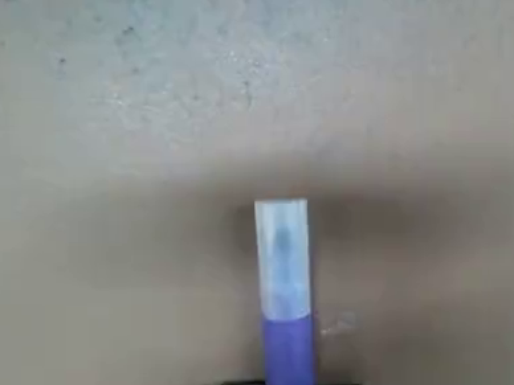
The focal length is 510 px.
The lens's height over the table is 15.6 centimeters.
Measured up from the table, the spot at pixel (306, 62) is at 0.0 centimeters.
